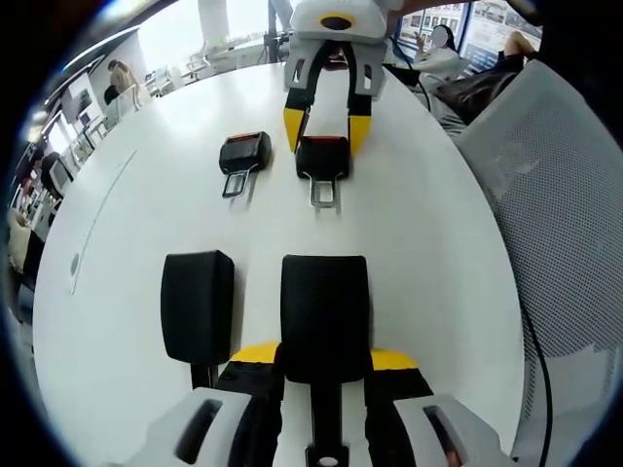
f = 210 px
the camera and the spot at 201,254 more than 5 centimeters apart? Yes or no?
yes
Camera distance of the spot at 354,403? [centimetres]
~10.8 centimeters
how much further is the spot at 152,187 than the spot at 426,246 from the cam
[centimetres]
~2.8 centimeters
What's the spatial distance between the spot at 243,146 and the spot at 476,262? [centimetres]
~25.3 centimeters
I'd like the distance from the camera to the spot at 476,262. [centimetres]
~15.5 centimeters
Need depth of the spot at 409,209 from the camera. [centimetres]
~17.6 centimeters
